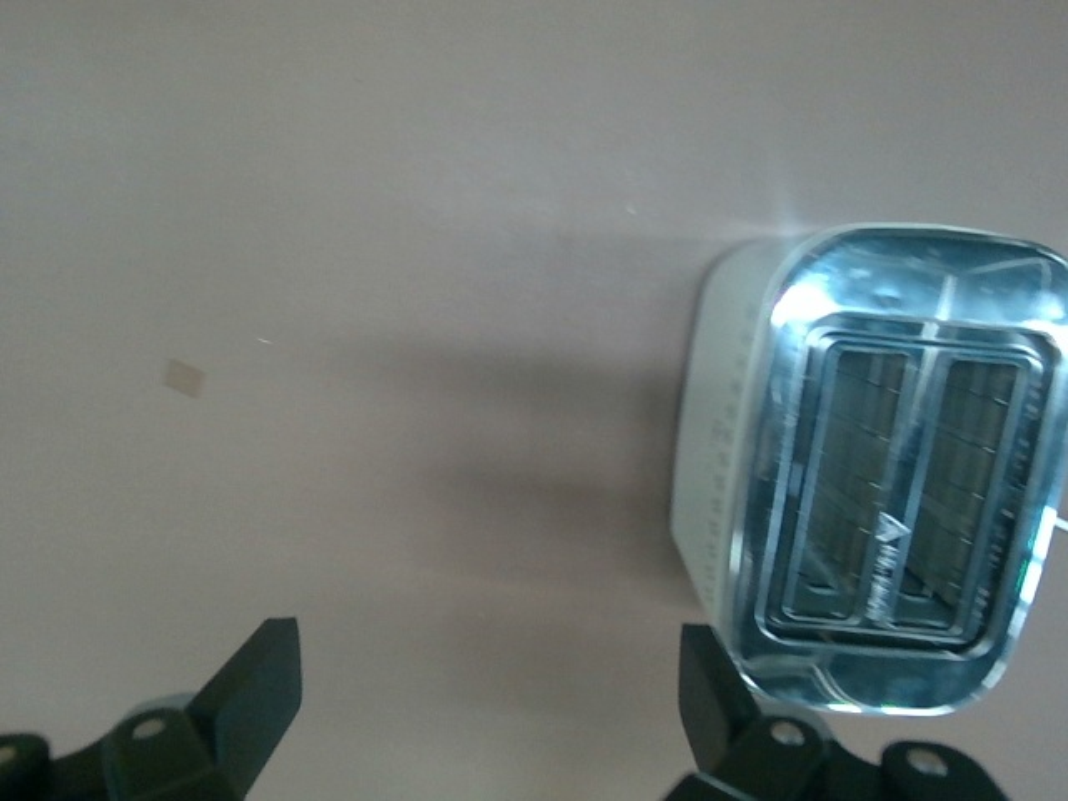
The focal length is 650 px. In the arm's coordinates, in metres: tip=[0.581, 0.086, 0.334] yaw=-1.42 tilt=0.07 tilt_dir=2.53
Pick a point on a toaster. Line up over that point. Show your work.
Toaster: at (870, 474)
Going straight down, the gripper lands at: (541, 407)
Gap right in the image ~ 0.173 m
Gap up in the image ~ -0.007 m
Image right, in the arm's axes = (cos(yaw), sin(yaw)) = (cos(-1.42), sin(-1.42)) = (0.150, -0.989)
Image up, in the arm's axes = (-sin(yaw), cos(yaw)) = (0.989, 0.150)
Move = gap right * image right + gap up * image up = 0.173 * (0.150, -0.989) + (-0.007) * (0.989, 0.150) = (0.019, -0.172) m
Goal = tip + move = (0.581, 0.086) + (0.019, -0.172) = (0.600, -0.086) m
Distance to move = sqrt(0.019**2 + (-0.172)**2) = 0.173 m
Already lined up (within 0.02 m)? 0.173 >= 0.02, so no
